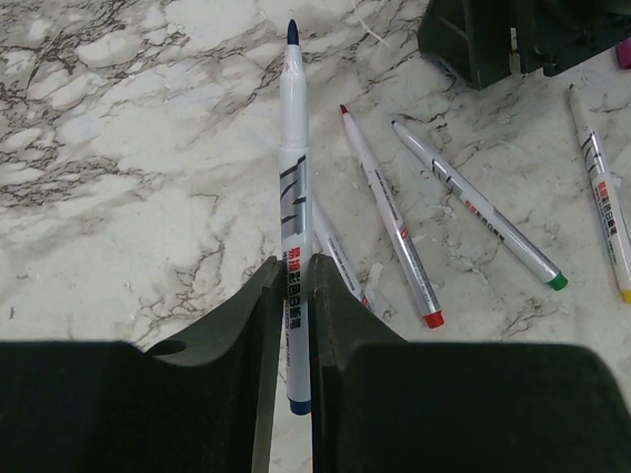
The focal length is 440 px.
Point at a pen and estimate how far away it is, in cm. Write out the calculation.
Position in the image: (473, 200)
Edge pixels: (392, 123), (563, 287)
Span in pixels = √((563 − 392)² + (287 − 123)²) = 237 px
Actual span ≈ 12.8 cm
Distance from the camera = focal length × actual span ÷ span in pixels = 440 × 12.8 ÷ 237 = 23.8 cm
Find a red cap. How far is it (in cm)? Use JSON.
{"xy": [433, 320], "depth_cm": 22.8}
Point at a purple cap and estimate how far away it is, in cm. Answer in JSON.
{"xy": [629, 51], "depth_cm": 25.9}
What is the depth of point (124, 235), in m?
0.244
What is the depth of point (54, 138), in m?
0.255
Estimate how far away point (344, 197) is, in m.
0.249
